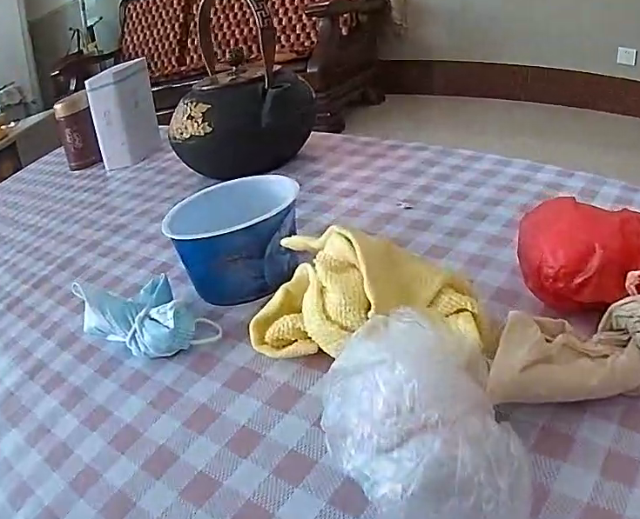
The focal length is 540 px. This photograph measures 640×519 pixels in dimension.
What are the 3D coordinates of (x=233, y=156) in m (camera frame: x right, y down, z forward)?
(-0.082, -0.097, 0.488)

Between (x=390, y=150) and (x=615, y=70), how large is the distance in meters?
2.195

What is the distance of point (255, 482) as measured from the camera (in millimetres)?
200

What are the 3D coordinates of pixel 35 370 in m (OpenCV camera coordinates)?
(-0.188, 0.056, 0.308)

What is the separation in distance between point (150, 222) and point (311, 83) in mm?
1752

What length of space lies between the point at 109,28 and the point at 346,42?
180.3 centimetres

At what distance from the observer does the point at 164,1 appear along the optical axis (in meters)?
2.773

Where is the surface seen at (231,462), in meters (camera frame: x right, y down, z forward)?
(-0.040, 0.082, 0.212)

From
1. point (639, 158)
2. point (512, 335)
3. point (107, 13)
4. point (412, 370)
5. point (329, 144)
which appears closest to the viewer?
point (412, 370)

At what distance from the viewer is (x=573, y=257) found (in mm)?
226

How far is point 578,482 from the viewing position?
6.62 inches

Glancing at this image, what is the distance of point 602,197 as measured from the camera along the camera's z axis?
38.1 centimetres

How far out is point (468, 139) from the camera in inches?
76.78

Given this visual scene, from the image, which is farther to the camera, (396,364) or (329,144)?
(329,144)

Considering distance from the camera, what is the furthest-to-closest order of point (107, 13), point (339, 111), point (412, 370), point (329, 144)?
point (107, 13) → point (339, 111) → point (329, 144) → point (412, 370)

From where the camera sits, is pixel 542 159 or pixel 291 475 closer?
pixel 291 475

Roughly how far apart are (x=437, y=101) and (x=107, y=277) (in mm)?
2374

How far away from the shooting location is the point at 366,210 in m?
0.405

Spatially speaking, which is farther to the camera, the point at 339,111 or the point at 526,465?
the point at 339,111

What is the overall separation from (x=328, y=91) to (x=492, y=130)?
0.672 meters

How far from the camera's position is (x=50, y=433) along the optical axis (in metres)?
0.253

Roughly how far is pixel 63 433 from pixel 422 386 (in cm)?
19.9

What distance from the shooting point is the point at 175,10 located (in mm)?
2761
